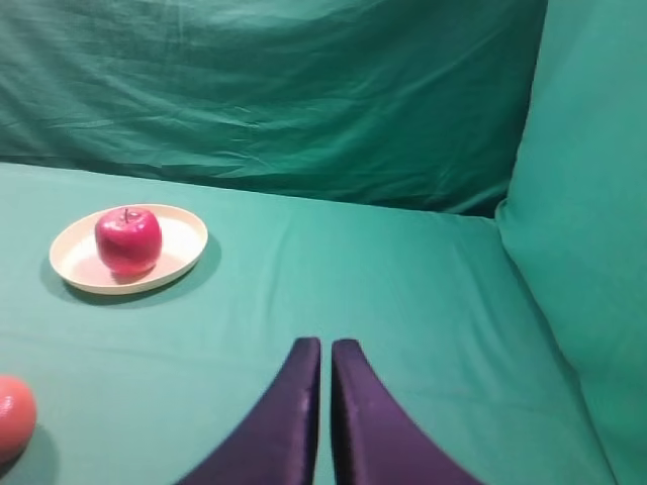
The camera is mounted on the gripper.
Depth estimate for the point at (x=87, y=384), please. (Unit: centimeters) Number only.
Answer: 47.7
what's the gap in depth from the point at (x=87, y=238) to the point at (x=24, y=146)
(Unit: centimeters) Number only.
Answer: 21.3
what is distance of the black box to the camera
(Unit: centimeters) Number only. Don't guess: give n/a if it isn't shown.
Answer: n/a
